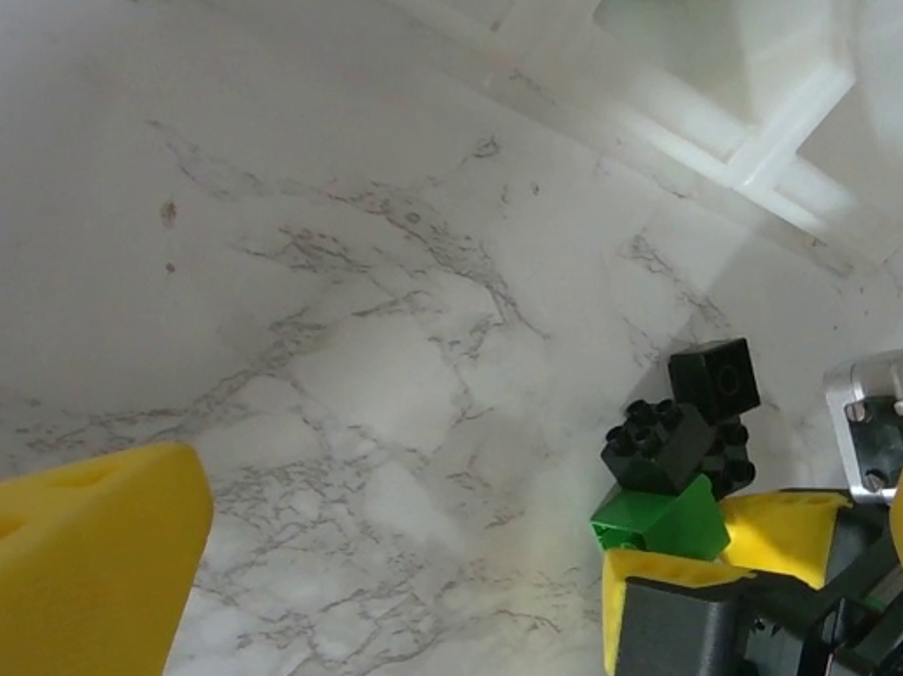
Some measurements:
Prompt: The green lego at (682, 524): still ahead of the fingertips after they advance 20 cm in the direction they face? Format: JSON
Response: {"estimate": false}

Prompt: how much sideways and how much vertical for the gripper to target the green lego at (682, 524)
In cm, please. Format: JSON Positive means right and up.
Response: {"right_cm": 5.0, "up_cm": -13.7}

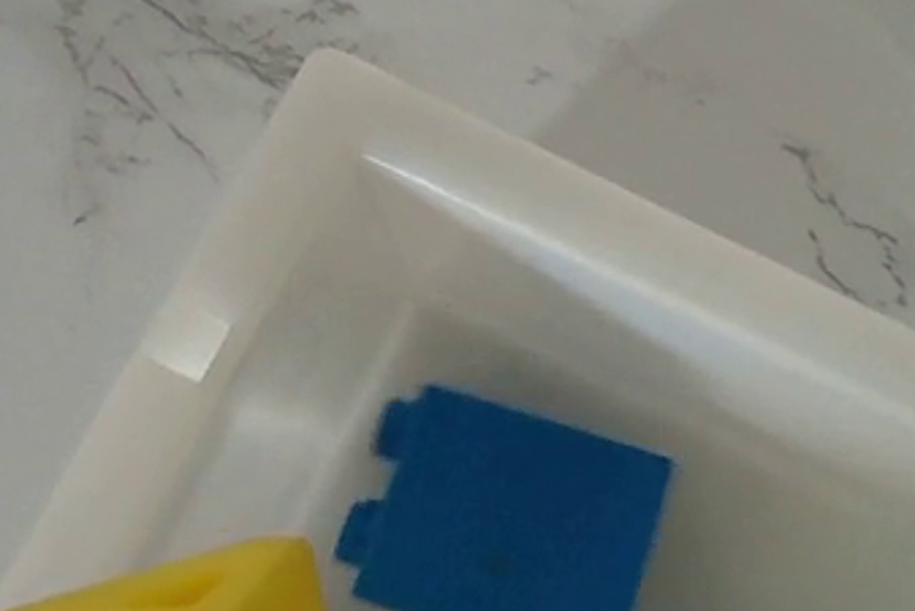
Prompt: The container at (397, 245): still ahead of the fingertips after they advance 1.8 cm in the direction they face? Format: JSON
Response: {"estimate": true}

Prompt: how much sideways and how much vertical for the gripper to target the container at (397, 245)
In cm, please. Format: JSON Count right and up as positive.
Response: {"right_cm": -2.8, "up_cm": 1.2}

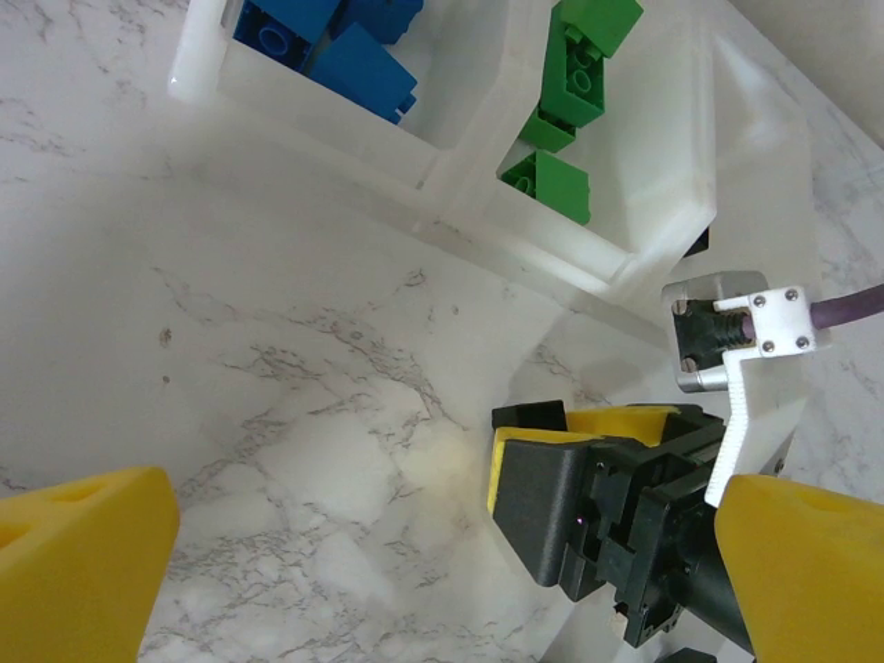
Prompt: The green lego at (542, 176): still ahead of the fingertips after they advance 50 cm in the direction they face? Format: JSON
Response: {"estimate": false}

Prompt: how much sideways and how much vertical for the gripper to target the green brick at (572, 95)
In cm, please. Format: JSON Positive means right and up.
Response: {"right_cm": 6.6, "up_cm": 3.9}

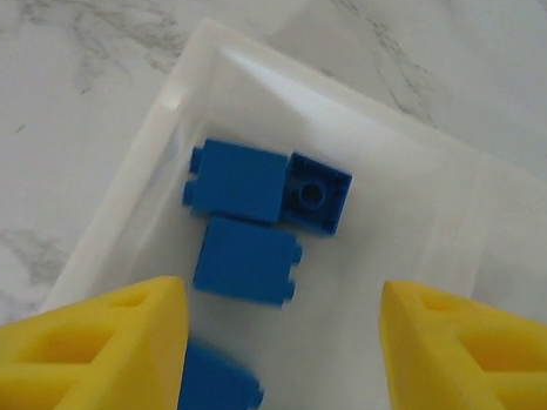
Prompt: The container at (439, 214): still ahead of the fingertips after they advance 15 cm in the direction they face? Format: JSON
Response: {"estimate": false}

